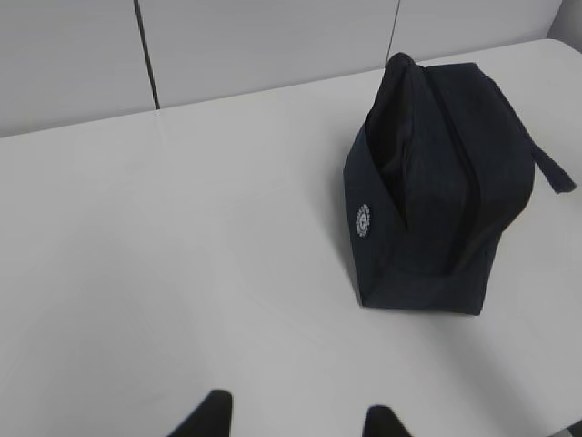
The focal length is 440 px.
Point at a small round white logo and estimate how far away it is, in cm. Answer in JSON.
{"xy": [364, 219], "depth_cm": 41.6}
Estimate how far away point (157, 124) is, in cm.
58.4
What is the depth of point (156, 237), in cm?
47.0
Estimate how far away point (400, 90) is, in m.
0.388
